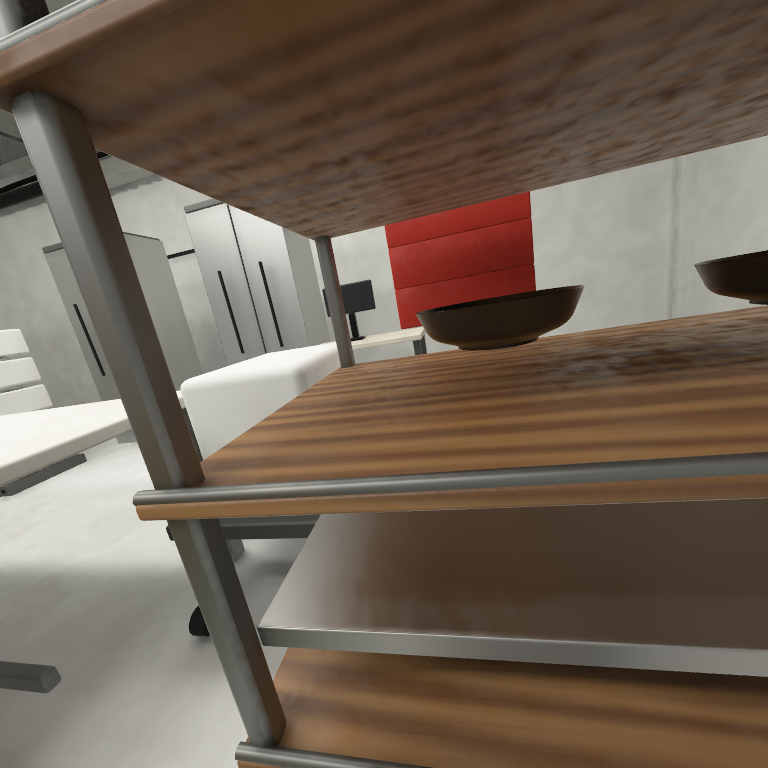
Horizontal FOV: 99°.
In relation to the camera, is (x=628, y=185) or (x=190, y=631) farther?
(x=628, y=185)

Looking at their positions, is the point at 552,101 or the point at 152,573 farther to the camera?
the point at 152,573

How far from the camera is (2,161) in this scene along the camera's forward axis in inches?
180.23

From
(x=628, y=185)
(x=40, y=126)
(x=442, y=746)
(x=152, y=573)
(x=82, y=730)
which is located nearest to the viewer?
(x=40, y=126)

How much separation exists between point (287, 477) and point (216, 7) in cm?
33.7

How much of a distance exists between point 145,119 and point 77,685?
172.0cm

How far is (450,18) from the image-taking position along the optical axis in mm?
235

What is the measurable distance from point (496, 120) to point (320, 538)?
0.626 meters

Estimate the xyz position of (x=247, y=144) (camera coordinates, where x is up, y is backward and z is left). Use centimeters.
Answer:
(25.7, -34.7, 14.7)

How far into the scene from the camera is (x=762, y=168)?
107.27 inches

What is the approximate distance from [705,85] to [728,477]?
49.8cm

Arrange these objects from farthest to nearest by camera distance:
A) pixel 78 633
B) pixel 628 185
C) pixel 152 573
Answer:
pixel 628 185 → pixel 152 573 → pixel 78 633

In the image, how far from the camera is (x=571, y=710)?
0.378 meters

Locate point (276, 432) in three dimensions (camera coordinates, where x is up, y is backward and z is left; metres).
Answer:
(-0.067, -0.444, 0.147)

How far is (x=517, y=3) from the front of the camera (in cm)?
23.2

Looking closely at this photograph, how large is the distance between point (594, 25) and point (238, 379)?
1090mm

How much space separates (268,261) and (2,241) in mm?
6145

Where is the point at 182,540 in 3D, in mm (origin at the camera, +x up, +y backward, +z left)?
(-155, -321, 200)

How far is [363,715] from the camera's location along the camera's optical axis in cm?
40.9

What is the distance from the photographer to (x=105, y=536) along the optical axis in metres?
1.985

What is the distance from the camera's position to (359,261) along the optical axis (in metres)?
4.569

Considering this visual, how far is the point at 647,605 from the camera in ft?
1.083

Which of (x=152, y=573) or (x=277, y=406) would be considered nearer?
(x=277, y=406)
